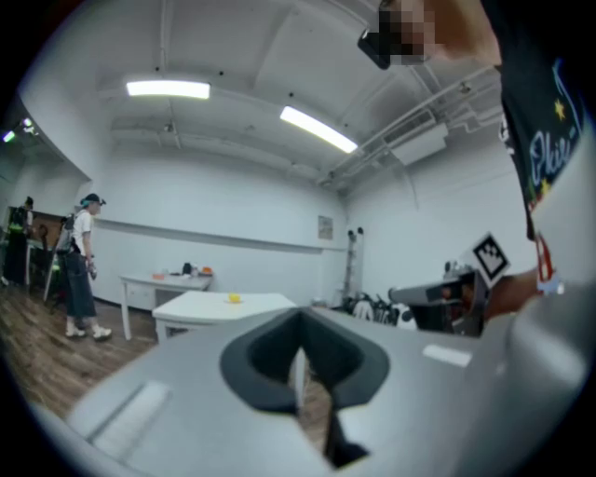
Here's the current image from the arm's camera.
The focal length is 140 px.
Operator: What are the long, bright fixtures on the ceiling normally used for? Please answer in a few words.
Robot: Lighting the room.
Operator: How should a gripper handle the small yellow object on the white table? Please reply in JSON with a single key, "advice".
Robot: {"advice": "Approach it slowly from above, close the jaws gently around its sides, and lift it straight up without striking the table."}
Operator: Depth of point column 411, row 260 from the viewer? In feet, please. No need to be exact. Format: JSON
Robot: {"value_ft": 7}
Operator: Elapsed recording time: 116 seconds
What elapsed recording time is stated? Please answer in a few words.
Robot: 116 seconds
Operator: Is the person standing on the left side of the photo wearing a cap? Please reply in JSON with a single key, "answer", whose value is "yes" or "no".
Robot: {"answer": "yes"}
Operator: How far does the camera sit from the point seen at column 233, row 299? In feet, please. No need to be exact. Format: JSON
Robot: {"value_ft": 3}
